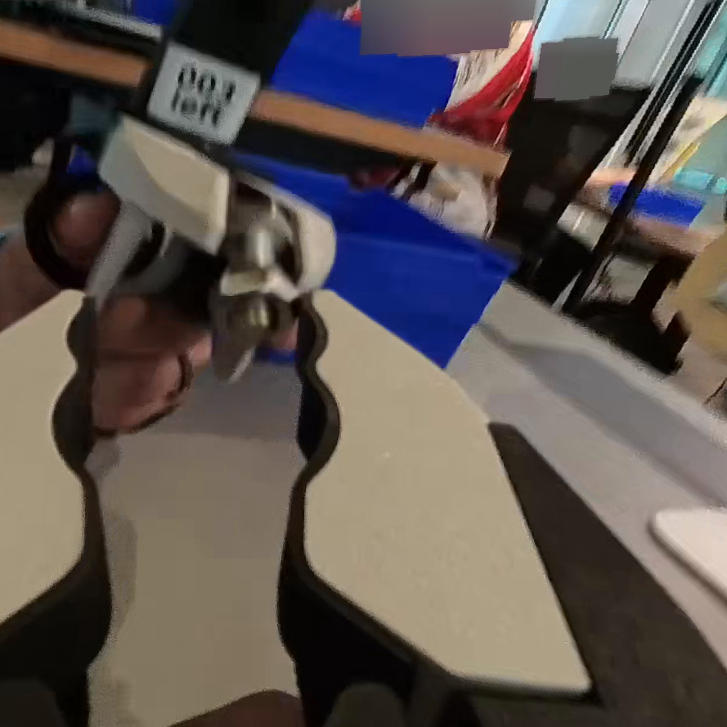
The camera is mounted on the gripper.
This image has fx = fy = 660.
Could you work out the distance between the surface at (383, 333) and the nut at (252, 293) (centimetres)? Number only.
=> 3.1
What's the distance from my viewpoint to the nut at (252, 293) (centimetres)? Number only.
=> 13.0
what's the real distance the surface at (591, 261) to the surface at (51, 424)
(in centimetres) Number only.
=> 143.1
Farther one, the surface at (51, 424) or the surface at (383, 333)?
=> surface at (383, 333)
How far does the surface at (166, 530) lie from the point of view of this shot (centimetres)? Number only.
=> 27.2
